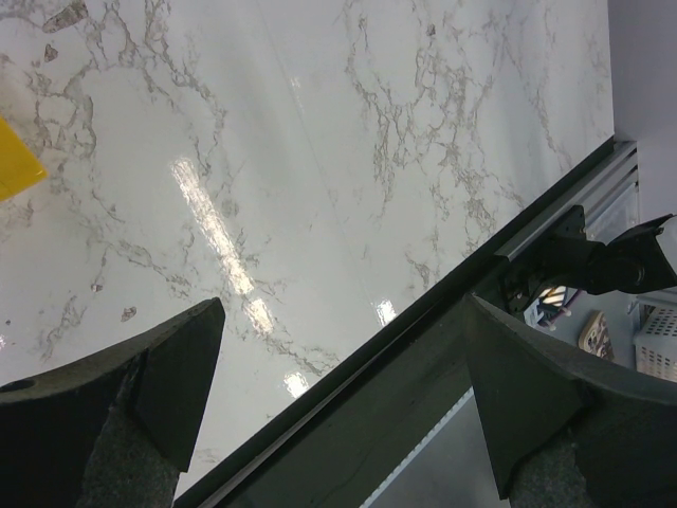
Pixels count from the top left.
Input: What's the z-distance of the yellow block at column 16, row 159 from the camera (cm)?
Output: around 16.7 cm
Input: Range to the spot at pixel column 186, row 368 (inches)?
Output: around 4.6 in
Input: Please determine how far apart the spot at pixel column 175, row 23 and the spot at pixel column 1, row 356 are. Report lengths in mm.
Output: around 212 mm
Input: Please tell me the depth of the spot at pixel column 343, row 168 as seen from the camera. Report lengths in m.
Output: around 0.336 m
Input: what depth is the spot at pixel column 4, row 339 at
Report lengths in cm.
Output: around 22.2 cm
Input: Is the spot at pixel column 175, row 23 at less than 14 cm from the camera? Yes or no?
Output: no
